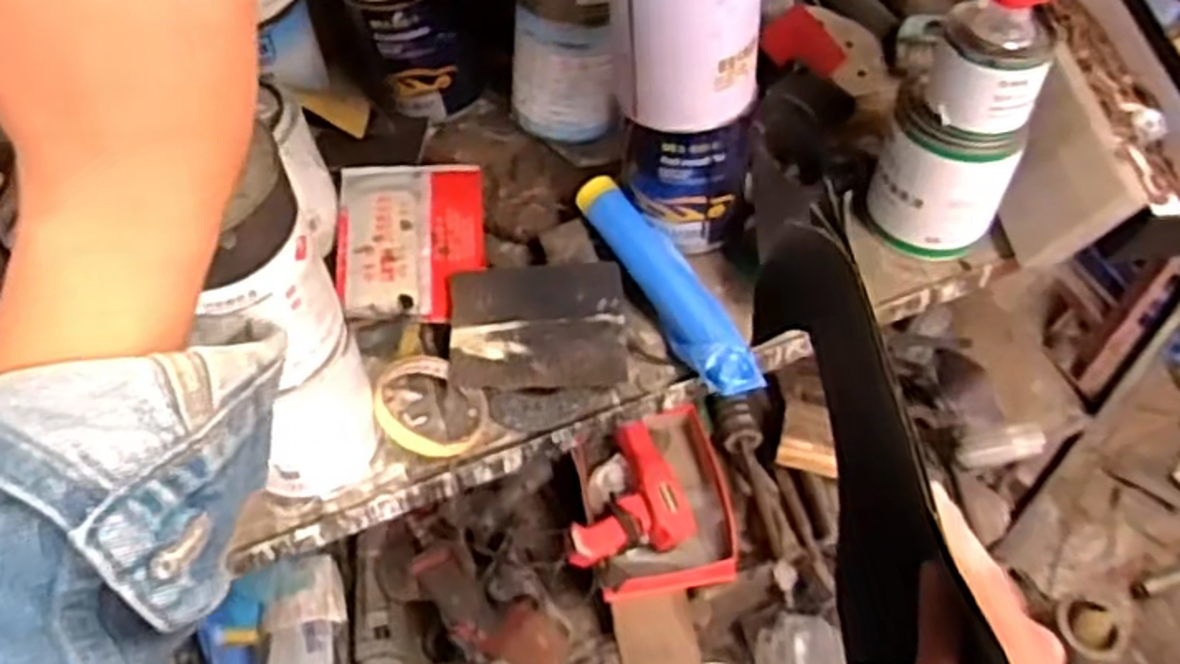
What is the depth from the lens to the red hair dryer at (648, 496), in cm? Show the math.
Edge pixels: (641, 421), (576, 566)
Actual span across the view ≈ 18.0 cm
Span in pixels = √((641 - 576)² + (566 - 421)²) = 159 px
Focal length ≈ 970 px
Depth = focal length × actual span / span in pixels = 970 × 18.0 / 159 = 109.8 cm
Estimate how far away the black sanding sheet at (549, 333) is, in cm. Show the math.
Edge pixels: (450, 323), (626, 323)
Actual span across the view ≈ 14.1 cm
Span in pixels = 626 - 450 = 176 px
Depth = focal length × actual span / span in pixels = 970 × 14.1 / 176 = 77.7 cm
